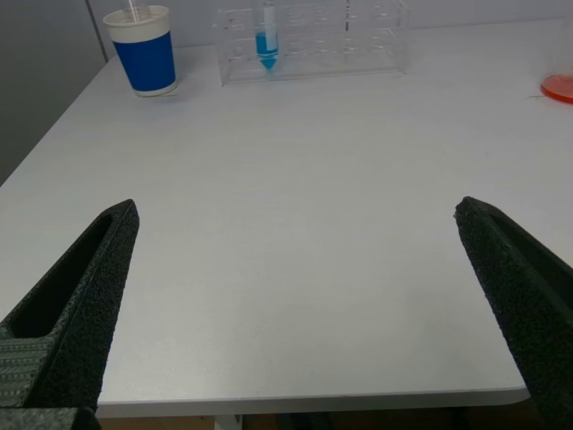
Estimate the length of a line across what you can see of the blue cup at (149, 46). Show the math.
Real span ≈ 6.8 cm
Edges: (115, 51), (171, 44)
Span in the image = √((171 − 115)² + (51 − 44)²) = 56 px
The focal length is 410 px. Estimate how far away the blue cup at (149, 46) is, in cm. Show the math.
Distance from the camera = focal length × real span ÷ span in the image = 410 × 6.8 ÷ 56 = 49.8 cm
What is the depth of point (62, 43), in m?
0.721
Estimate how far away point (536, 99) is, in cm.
43.1
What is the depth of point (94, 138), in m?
0.446
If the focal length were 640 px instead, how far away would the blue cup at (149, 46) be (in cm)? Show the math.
Distance from the camera = focal length × real span ÷ span in the image = 640 × 6.8 ÷ 56 = 77.7 cm
